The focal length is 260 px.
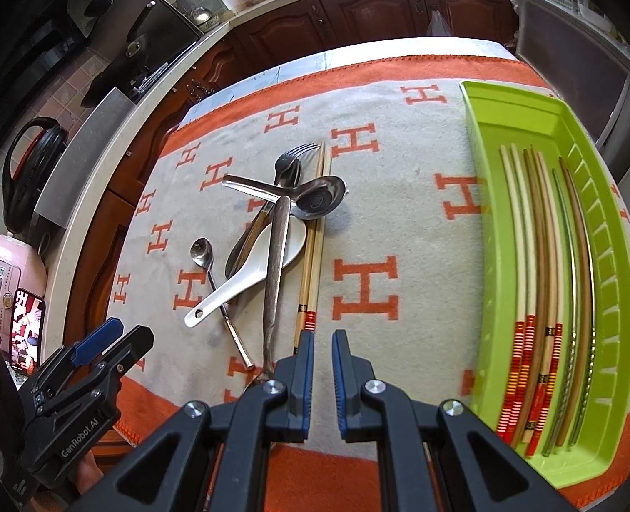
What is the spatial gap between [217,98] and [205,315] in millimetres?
474

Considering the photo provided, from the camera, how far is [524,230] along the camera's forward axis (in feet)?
0.462

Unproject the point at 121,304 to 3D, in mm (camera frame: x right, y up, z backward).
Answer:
(-281, -65, -285)

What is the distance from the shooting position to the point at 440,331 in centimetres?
14.3

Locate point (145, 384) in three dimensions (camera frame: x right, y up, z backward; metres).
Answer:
(-0.197, -0.143, -0.216)

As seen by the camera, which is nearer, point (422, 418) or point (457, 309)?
point (422, 418)

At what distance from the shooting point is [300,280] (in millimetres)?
194

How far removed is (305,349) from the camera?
0.101 m

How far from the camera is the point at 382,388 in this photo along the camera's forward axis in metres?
0.075

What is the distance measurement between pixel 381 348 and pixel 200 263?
7.36 inches

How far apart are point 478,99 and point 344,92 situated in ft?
0.547

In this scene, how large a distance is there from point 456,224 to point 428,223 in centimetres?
2.1

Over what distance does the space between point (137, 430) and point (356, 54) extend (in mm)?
624

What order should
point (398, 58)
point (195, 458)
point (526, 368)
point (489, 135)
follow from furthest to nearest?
point (398, 58) → point (489, 135) → point (526, 368) → point (195, 458)

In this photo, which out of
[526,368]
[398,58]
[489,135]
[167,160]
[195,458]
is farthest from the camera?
[167,160]

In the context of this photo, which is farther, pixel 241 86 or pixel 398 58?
pixel 241 86

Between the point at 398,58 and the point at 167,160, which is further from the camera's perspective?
the point at 167,160

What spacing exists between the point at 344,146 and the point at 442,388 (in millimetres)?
222

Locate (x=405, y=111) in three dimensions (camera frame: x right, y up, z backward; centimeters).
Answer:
(9.4, 15.4, -22.6)

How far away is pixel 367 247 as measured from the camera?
0.605 feet

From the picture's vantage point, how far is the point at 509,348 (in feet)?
0.391

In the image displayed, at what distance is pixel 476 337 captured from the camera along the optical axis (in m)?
0.133

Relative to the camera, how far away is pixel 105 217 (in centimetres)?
37.7
